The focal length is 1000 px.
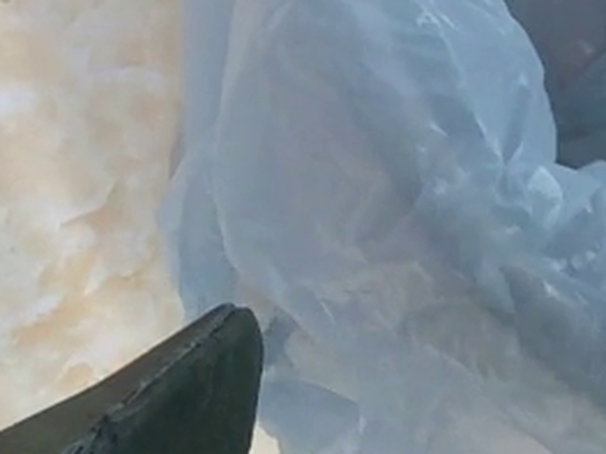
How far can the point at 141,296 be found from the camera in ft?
1.336

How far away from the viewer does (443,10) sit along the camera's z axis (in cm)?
14.8

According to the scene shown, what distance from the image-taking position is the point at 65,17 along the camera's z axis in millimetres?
423

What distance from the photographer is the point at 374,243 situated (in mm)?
158

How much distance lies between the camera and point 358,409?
0.204 meters

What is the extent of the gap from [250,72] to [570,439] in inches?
3.14

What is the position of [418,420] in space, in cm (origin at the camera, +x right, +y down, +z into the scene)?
(2.2, 3.6, 18.6)

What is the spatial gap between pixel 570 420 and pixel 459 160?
0.154 feet

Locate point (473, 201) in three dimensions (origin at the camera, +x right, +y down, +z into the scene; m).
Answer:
(0.025, -0.004, 0.143)

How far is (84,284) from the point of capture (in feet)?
1.321

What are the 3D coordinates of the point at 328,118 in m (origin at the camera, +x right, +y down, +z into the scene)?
(0.004, -0.017, 0.155)

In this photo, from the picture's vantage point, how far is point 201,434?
12.6 centimetres

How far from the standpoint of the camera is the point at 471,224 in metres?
0.144

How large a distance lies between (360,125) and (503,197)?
2.4cm

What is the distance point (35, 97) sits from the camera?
0.412 m
